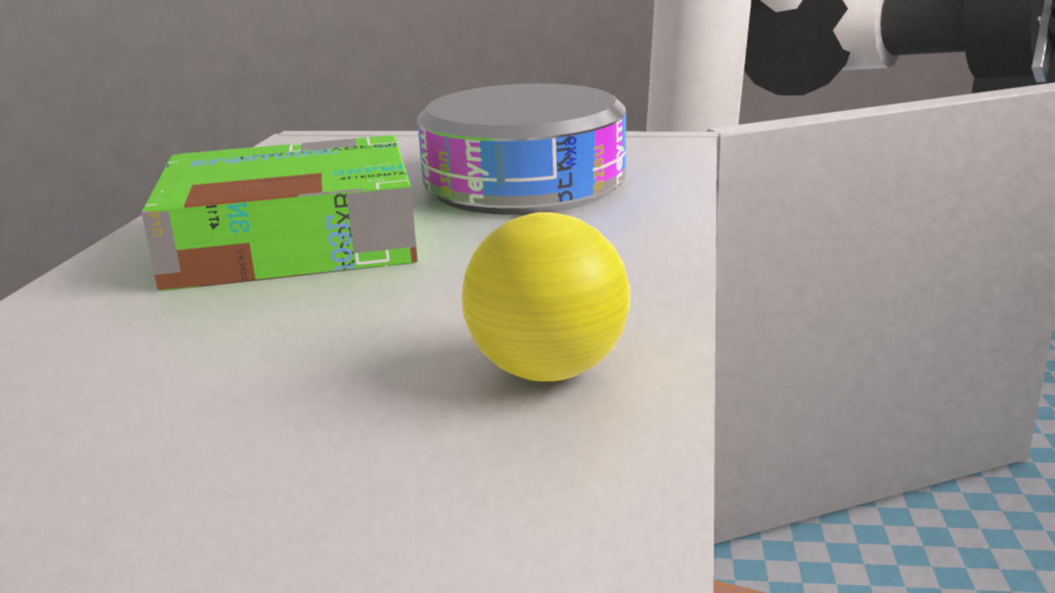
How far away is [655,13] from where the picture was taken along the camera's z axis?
642 millimetres

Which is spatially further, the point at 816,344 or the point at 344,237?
the point at 816,344

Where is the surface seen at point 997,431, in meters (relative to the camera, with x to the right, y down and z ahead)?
(0.299, 0.086, 0.621)

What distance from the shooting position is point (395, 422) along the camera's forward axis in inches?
9.32

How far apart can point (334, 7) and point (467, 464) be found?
2.477 meters

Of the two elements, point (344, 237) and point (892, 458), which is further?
point (892, 458)

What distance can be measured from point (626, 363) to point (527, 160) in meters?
0.128

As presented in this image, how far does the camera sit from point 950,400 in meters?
0.597

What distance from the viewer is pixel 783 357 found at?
54.0 centimetres

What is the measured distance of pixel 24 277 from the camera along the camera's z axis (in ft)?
8.252

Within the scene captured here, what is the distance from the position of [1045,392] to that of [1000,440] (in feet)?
0.432

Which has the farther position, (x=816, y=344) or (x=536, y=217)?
(x=816, y=344)

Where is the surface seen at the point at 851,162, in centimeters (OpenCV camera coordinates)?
(16.8, -6.9, 50.7)

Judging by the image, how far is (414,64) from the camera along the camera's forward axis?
2.640 meters

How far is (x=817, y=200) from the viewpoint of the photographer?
509mm

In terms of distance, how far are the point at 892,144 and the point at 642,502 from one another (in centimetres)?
37.2

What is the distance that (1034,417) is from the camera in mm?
628
